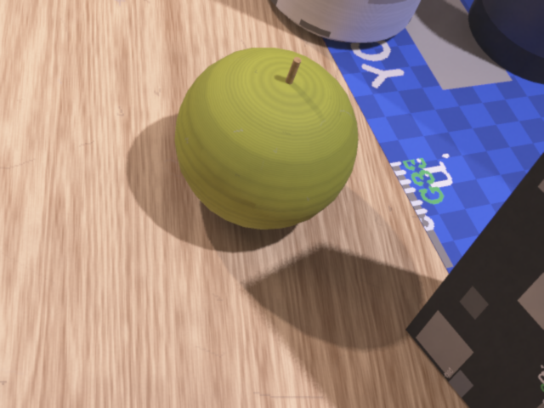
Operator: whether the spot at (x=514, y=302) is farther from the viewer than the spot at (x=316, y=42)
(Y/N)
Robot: N
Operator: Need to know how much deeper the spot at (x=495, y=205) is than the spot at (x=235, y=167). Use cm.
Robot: 7.8 centimeters
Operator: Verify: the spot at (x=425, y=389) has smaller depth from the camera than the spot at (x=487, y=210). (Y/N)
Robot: Y
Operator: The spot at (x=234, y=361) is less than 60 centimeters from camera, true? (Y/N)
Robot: Y
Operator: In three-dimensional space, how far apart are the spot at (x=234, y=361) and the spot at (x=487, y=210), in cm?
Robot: 12.9 centimeters
